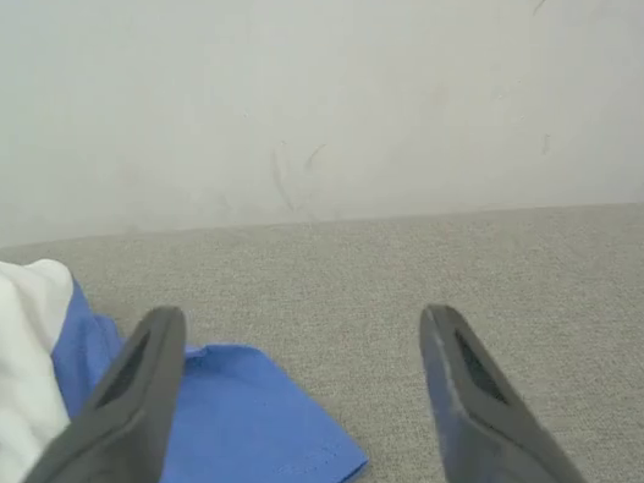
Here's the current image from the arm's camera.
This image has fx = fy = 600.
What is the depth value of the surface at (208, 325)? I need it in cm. approximately 34.5 centimetres
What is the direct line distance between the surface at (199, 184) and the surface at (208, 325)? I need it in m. approximately 0.282 metres
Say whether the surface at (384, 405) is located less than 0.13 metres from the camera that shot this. no
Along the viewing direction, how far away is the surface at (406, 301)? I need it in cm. approximately 34.8 centimetres
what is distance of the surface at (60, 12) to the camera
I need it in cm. approximately 50.0 centimetres
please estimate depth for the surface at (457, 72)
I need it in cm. approximately 54.7 centimetres
